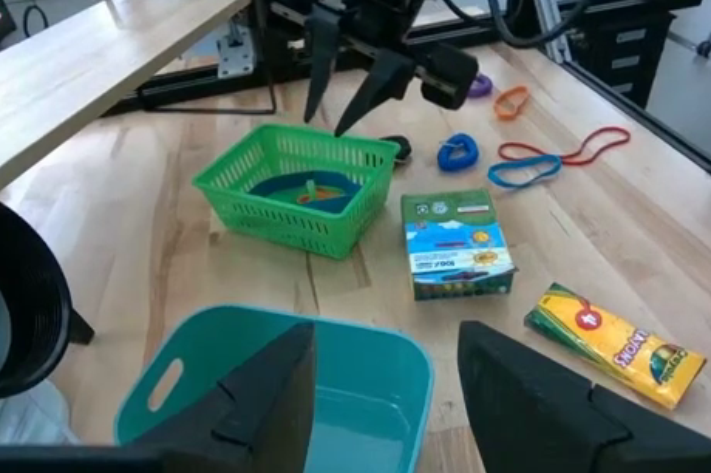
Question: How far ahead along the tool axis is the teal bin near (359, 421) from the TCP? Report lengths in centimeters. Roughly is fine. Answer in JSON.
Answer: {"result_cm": 15}

